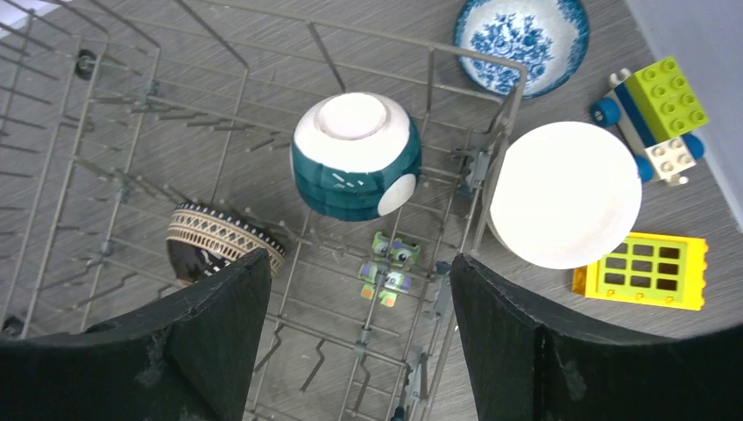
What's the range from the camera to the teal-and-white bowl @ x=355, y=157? Close to 0.276 m.
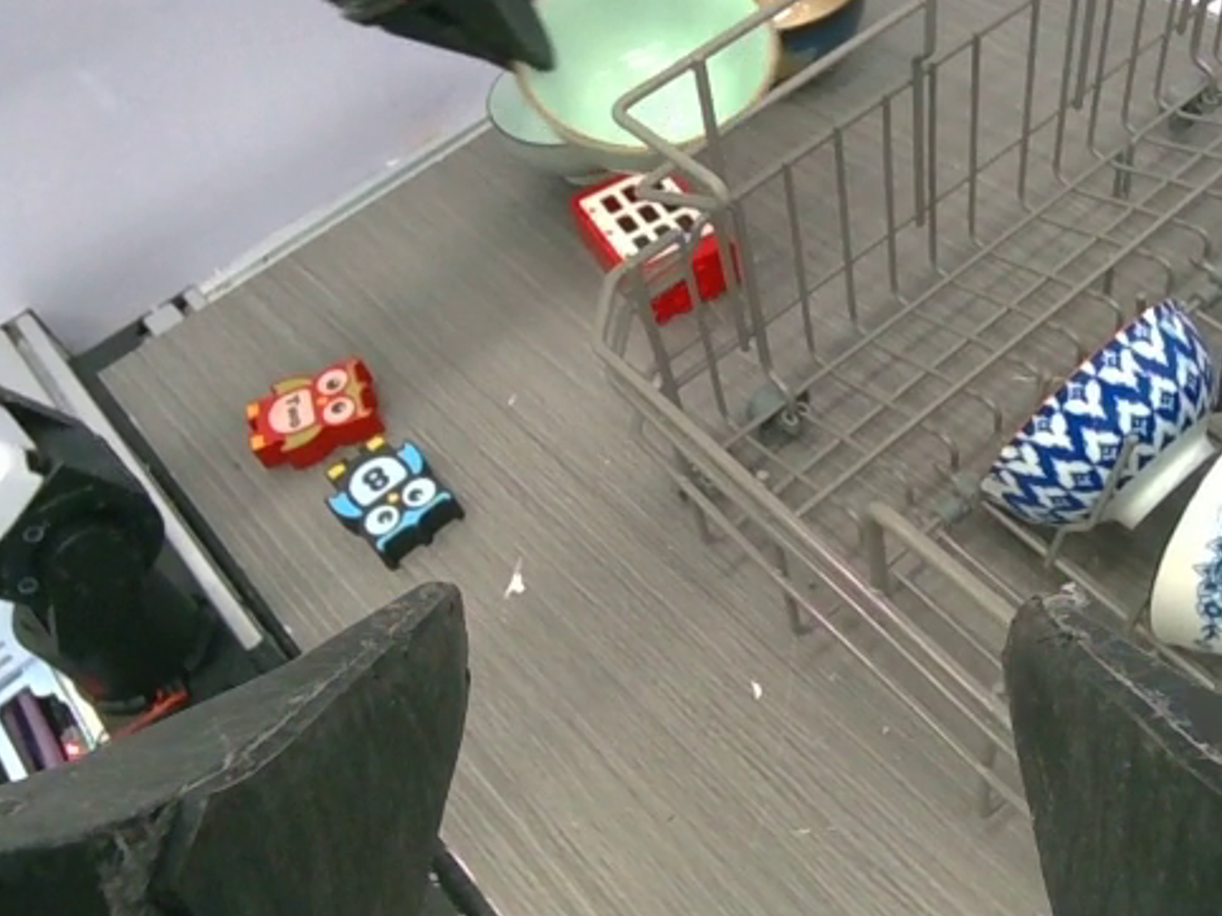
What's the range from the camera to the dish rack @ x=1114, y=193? Close to 0.652 m.
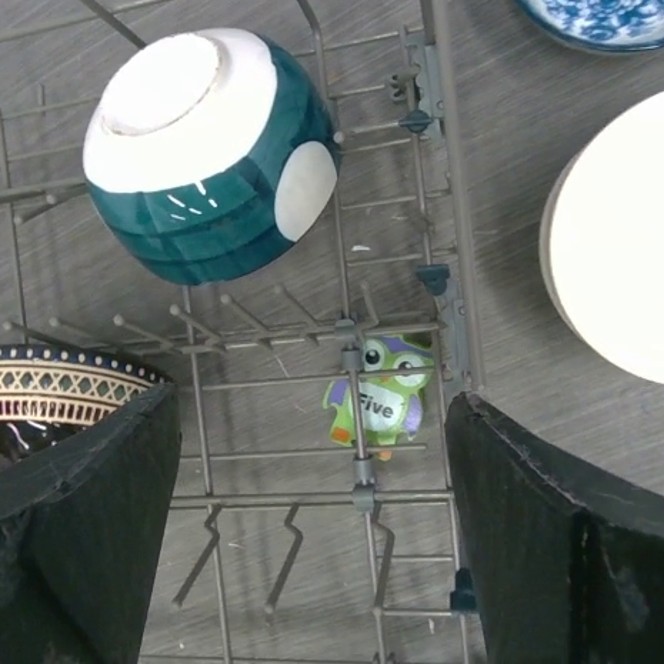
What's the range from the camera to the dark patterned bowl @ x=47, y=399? Close to 0.275 m.
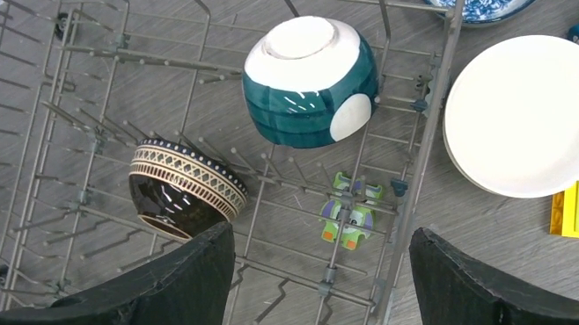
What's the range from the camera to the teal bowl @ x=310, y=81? Close to 0.268 m.
